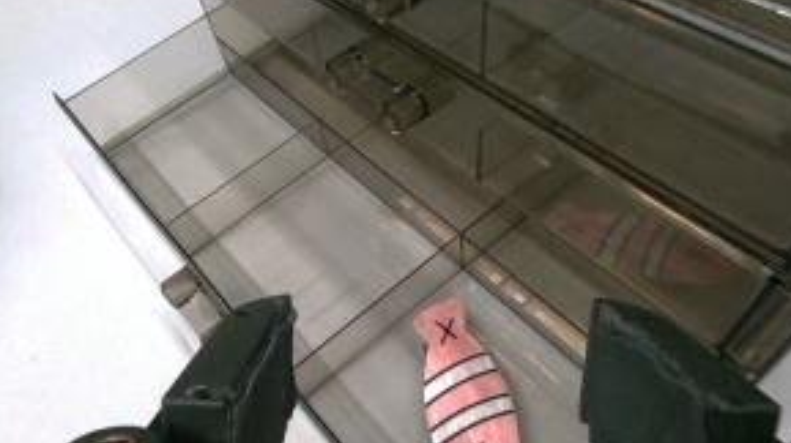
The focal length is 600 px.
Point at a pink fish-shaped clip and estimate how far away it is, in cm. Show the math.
Pixel: (472, 414)
Endpoints: (428, 408), (510, 396)
Span in the image = sqrt((510 - 428)**2 + (408 - 396)**2) = 83 px
Real span ~ 2.2 cm
Depth = focal length * real span / span in the image = 600 * 2.2 / 83 = 15.9 cm
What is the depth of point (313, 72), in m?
0.223
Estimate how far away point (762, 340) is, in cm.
11.4
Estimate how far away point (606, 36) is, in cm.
10.2
